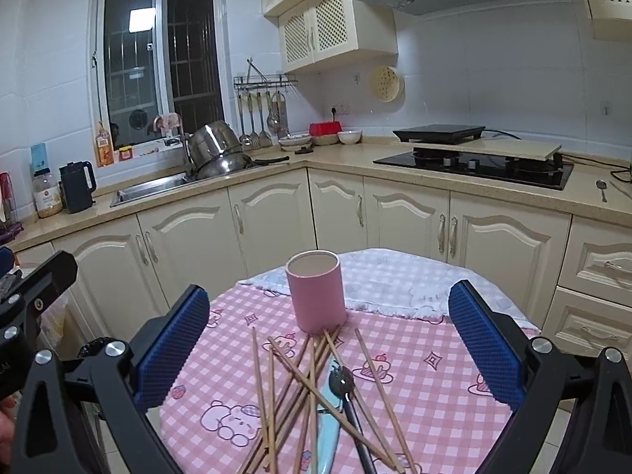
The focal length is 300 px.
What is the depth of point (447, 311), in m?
0.426
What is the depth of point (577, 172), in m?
0.796
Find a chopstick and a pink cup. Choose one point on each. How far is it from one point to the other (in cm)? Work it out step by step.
Chopstick: at (388, 404), depth ≈ 28.2 cm
Pink cup: at (321, 298), depth ≈ 40.8 cm
Offset in the image plane ≈ 12.7 cm
Depth offset = 40.8 - 28.2 = 12.6 cm
Straight-line distance = √(offset in the image plane² + depth offset²) = √(12.7² + 12.6²) = 17.9 cm
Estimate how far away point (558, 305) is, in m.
0.646
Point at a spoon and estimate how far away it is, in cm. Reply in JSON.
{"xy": [342, 380], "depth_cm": 32.2}
